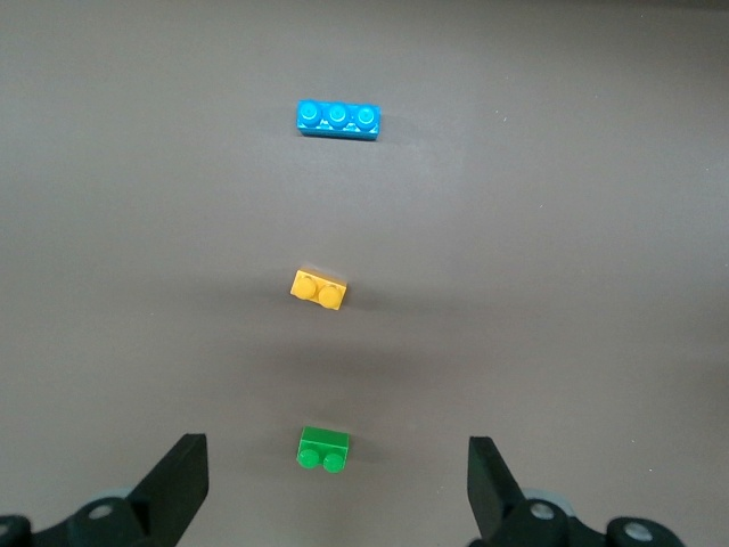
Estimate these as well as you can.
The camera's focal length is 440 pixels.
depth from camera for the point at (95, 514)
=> 10.3 centimetres
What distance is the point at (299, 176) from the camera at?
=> 55.2 centimetres
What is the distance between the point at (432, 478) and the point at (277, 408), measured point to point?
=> 23.9 centimetres
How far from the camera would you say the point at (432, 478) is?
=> 62.0 centimetres
